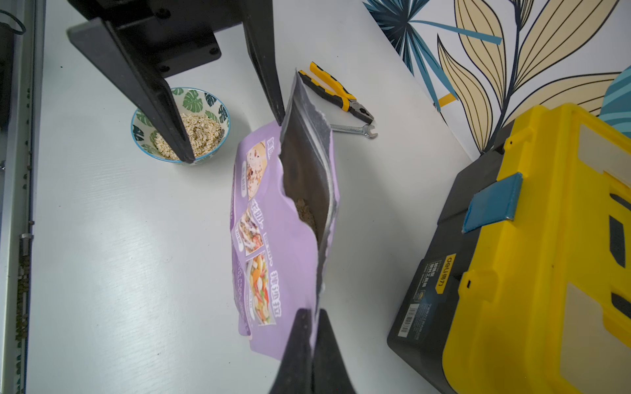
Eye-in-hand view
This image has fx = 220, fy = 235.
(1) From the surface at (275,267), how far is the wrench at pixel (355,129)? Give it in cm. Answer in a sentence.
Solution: The distance is about 35.2 cm.
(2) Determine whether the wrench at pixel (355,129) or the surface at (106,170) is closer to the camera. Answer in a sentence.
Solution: The surface at (106,170) is nearer the lens.
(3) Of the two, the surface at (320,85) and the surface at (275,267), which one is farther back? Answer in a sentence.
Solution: The more distant is the surface at (320,85).
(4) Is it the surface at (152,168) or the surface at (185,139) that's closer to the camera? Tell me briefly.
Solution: The surface at (185,139), by the look of it.
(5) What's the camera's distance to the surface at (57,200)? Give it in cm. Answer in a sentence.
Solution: I'd estimate 28.7 cm.
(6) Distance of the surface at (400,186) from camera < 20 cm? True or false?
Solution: False.
